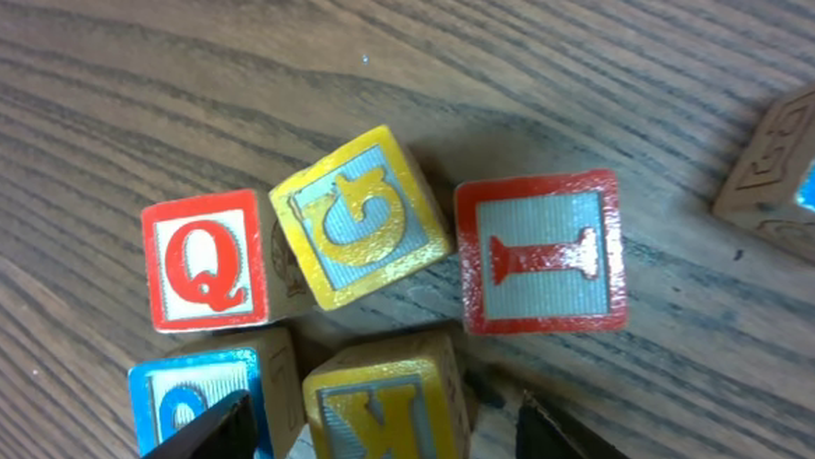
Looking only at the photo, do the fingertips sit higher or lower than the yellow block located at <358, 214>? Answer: lower
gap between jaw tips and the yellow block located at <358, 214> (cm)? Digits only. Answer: 4.2
